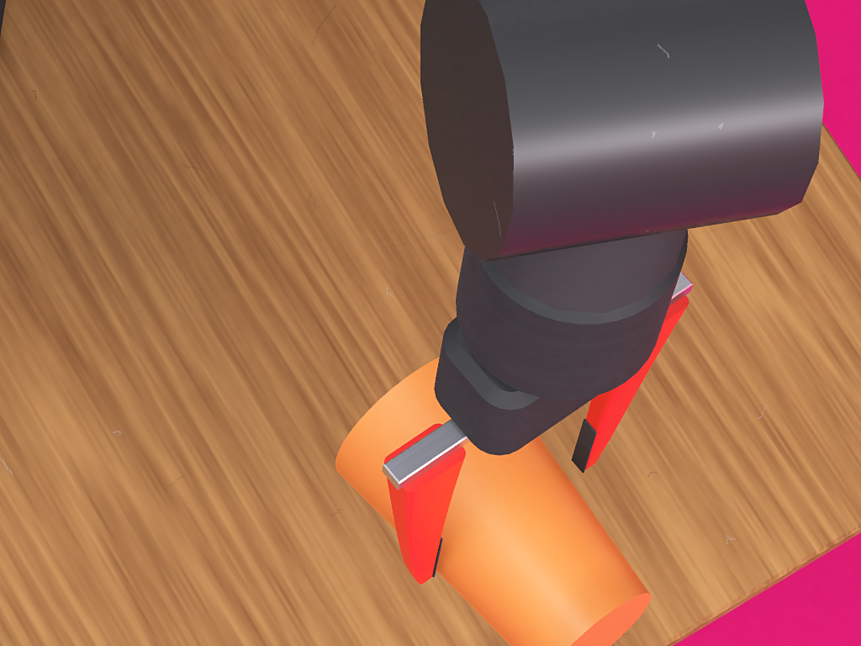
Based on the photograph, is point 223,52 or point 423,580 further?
point 223,52

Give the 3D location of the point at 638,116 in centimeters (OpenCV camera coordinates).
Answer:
(5.3, -5.3, 66.0)

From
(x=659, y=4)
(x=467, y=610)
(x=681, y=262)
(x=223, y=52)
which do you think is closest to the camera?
(x=659, y=4)

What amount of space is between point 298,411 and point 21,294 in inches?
5.03

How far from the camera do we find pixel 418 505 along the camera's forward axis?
84.5 cm

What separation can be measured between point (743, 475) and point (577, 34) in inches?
19.80

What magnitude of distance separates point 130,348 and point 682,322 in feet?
0.811

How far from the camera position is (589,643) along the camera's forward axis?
93.2cm

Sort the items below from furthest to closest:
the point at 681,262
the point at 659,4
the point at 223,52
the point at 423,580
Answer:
the point at 223,52
the point at 423,580
the point at 681,262
the point at 659,4

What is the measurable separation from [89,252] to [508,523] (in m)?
0.273

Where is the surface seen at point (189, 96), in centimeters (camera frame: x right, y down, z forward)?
(-10.7, -10.1, 114.2)

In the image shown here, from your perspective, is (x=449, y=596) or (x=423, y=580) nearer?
(x=423, y=580)

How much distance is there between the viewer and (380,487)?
945mm

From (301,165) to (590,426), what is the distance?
0.862 ft

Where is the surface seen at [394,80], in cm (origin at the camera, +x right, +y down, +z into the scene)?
(-1.6, -11.0, 116.5)

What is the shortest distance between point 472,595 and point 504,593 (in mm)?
16

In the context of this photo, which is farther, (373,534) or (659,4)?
(373,534)

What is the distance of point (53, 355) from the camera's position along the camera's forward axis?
42.80 inches

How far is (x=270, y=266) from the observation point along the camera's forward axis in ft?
3.677

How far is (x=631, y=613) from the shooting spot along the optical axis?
3.082ft

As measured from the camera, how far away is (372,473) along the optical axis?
37.18 inches

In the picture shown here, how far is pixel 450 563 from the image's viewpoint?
3.070ft

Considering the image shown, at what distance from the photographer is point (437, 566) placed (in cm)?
94.4
